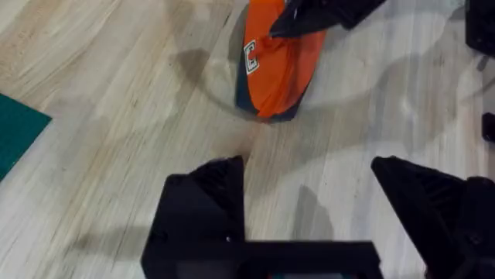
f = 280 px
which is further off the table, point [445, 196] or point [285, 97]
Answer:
It's point [445, 196].
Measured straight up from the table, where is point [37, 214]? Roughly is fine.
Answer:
Its height is 0 inches.
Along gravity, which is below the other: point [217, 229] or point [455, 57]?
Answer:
It's point [455, 57].
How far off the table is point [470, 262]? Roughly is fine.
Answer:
Its height is 9 inches.
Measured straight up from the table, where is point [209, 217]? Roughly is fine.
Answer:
It's 8 inches up.
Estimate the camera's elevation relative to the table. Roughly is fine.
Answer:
It's 12 inches up.
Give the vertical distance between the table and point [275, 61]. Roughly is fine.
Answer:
Its height is 3 inches.
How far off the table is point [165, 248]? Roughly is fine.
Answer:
Its height is 9 inches.
